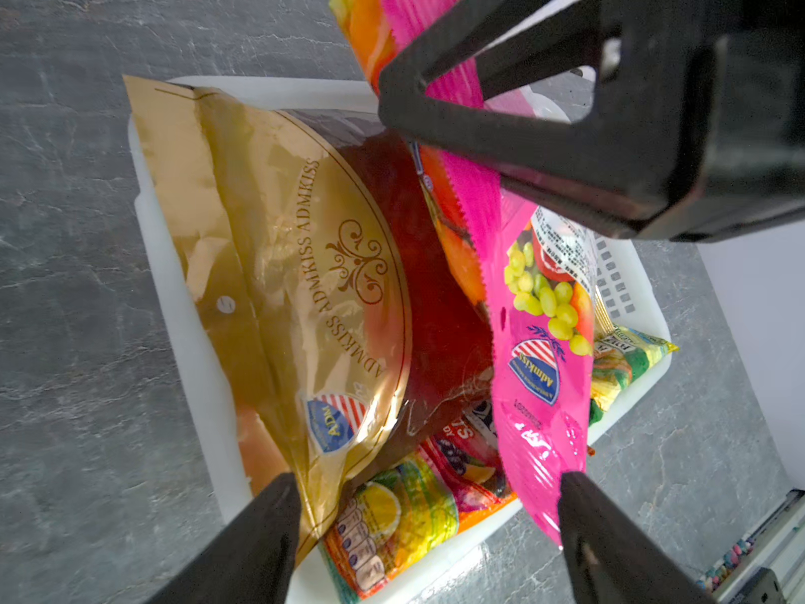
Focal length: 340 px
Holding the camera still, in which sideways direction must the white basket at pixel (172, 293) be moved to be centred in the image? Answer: right
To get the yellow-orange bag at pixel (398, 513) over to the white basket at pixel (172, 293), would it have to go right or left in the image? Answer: left
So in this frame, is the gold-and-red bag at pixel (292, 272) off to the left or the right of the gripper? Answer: left
